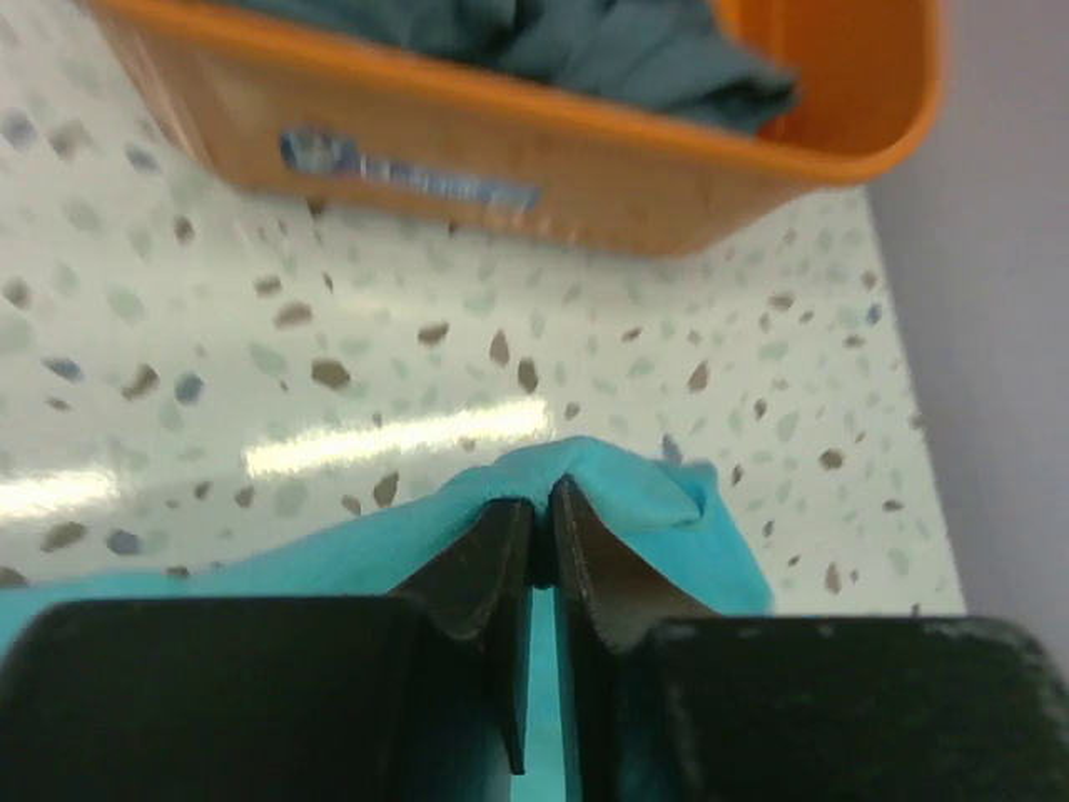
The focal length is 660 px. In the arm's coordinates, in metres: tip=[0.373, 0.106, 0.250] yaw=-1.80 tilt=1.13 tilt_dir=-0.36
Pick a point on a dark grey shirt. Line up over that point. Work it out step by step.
Dark grey shirt: pixel (568, 40)
Spot straight below the gripper: (435, 536)
Gap right in the image ≈ 0.034 m
Gap up in the image ≈ 0.204 m
Image right, in the arm's axes = (cos(yaw), sin(yaw)) = (cos(-1.80), sin(-1.80)) = (-0.227, -0.974)
Image up, in the arm's axes = (-sin(yaw), cos(yaw)) = (0.974, -0.227)
Move = gap right · image right + gap up · image up = 0.034 · (-0.227, -0.974) + 0.204 · (0.974, -0.227) = (0.191, -0.079) m
Goal = tip + move = (0.373, 0.106) + (0.191, -0.079) = (0.564, 0.027) m
Length of the move = √(0.191² + (-0.079)²) = 0.207 m
Lined up before moving (within 0.02 m)? 0.207 ≥ 0.02, so no
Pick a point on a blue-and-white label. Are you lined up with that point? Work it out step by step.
Blue-and-white label: pixel (410, 167)
Spot straight below the gripper: (435, 536)
Gap right in the image ≈ -0.029 m
Gap up in the image ≈ 0.159 m
Image right, in the arm's axes = (cos(yaw), sin(yaw)) = (cos(-1.80), sin(-1.80)) = (-0.227, -0.974)
Image up, in the arm's axes = (-sin(yaw), cos(yaw)) = (0.974, -0.227)
Move = gap right · image right + gap up · image up = -0.029 · (-0.227, -0.974) + 0.159 · (0.974, -0.227) = (0.161, -0.008) m
Goal = tip + move = (0.373, 0.106) + (0.161, -0.008) = (0.534, 0.098) m
Length of the move = √(0.161² + (-0.008)²) = 0.161 m
Lined up (within 0.02 m)? 0.161 ≥ 0.02, so no
